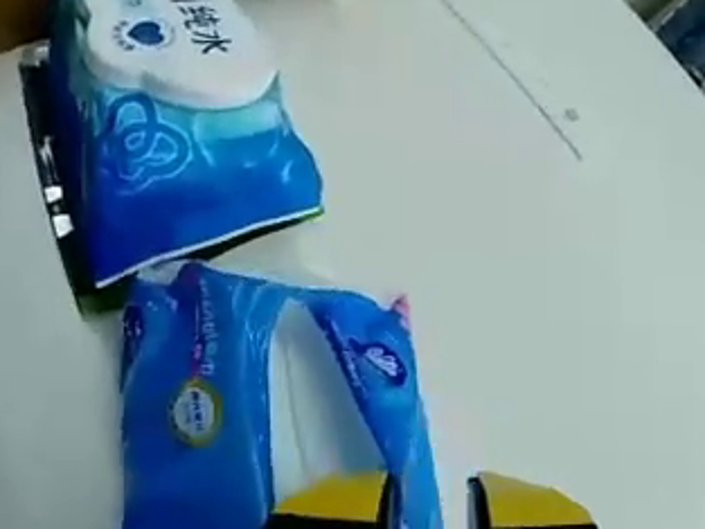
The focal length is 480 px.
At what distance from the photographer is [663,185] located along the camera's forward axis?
1.300 feet

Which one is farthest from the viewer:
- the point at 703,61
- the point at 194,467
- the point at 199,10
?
the point at 703,61

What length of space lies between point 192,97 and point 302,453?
0.378 ft

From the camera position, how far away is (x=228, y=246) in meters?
0.200

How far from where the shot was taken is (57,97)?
0.176m

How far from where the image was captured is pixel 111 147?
5.41 inches

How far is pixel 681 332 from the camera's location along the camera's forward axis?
0.988 feet

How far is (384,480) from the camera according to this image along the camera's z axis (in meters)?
0.094

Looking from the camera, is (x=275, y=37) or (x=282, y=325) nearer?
(x=282, y=325)

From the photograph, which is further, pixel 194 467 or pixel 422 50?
pixel 422 50

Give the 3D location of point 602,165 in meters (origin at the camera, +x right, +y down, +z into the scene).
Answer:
(0.210, -0.085, 0.357)

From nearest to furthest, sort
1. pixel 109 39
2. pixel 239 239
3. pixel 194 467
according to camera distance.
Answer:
pixel 194 467
pixel 109 39
pixel 239 239

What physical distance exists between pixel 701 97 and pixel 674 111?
9.50 inches

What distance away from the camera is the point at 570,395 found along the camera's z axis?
0.765ft

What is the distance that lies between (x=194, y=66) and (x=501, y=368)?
192 mm

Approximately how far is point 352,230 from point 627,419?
196 millimetres

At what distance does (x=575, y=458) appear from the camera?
21.6 centimetres

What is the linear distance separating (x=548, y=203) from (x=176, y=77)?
0.248 metres

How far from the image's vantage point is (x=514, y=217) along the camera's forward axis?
0.279m

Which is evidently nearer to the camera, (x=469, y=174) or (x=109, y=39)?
(x=109, y=39)

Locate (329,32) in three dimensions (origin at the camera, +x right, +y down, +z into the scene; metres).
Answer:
(-0.020, -0.156, 0.295)

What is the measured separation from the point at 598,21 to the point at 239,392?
0.698 metres

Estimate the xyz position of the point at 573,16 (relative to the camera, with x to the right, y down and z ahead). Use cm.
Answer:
(27.8, -32.9, 51.4)
